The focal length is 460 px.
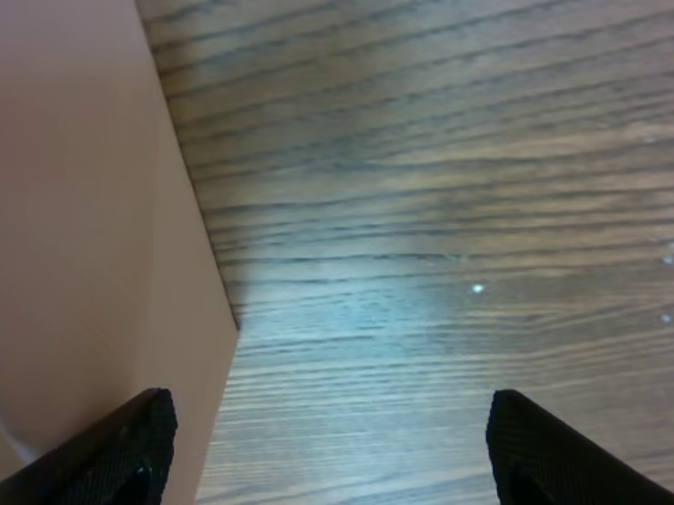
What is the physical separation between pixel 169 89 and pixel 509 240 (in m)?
0.129

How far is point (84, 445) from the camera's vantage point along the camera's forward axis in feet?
0.222

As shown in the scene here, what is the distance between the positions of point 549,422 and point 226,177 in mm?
122

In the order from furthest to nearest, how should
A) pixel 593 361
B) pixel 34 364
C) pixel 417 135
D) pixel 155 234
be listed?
pixel 593 361 → pixel 417 135 → pixel 155 234 → pixel 34 364

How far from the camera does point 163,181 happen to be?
0.135 m

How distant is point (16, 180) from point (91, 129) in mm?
29

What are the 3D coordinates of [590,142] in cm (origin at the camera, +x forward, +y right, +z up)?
(15.3, 8.4, 3.7)

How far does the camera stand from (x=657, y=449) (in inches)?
8.86

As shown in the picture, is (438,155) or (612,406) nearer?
(438,155)

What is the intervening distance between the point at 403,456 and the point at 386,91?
173mm

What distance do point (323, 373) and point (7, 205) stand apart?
0.487 feet

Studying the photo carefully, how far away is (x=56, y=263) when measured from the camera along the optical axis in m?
0.083

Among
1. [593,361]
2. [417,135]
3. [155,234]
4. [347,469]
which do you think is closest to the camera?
[155,234]

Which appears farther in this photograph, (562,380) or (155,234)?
(562,380)

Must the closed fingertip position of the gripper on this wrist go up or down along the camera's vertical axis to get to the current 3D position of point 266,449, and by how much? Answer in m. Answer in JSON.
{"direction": "down", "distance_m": 0.062}

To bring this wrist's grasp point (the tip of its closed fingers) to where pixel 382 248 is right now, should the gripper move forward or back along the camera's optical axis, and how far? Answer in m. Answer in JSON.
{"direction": "forward", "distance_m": 0.076}

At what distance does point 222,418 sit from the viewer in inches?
8.32

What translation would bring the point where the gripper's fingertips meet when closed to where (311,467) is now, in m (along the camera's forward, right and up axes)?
(0.133, -0.010, -0.074)

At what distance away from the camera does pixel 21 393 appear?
7.2cm

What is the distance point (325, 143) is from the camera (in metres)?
0.152

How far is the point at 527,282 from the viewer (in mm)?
179

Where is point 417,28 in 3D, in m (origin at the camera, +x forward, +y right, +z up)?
(0.136, 0.024, 0.067)

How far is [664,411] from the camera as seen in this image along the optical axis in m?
0.213

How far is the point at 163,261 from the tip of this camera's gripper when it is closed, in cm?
6.6

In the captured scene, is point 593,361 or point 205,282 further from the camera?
point 593,361

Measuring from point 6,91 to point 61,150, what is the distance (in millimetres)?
15

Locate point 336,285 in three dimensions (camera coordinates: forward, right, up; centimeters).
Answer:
(17.8, 0.0, -1.3)
